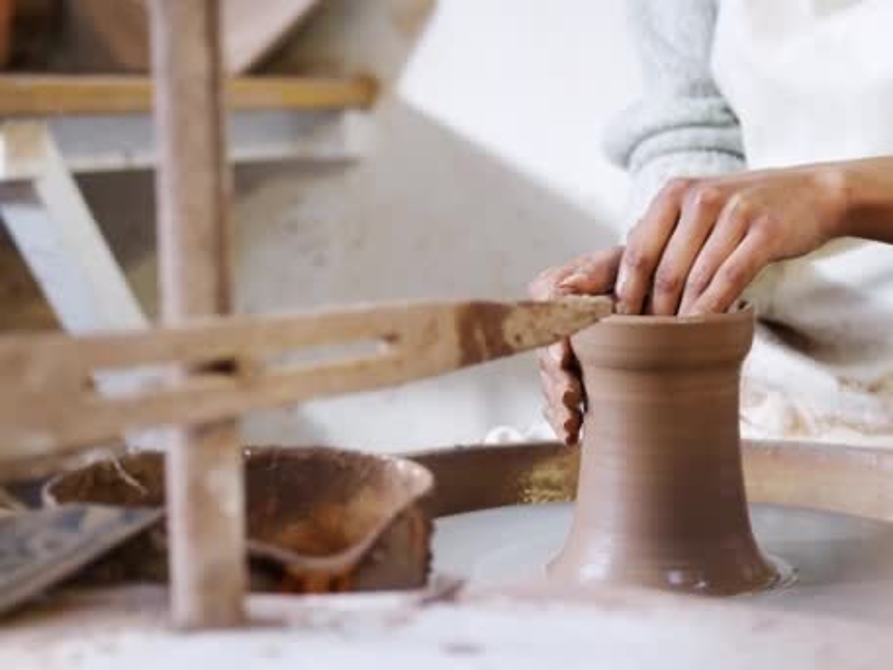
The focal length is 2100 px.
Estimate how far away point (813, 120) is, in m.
1.726
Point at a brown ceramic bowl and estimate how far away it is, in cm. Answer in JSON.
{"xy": [286, 518], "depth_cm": 107.7}
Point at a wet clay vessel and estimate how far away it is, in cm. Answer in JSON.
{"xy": [662, 459], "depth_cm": 127.1}
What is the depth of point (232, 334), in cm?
87.7
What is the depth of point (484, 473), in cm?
147.9
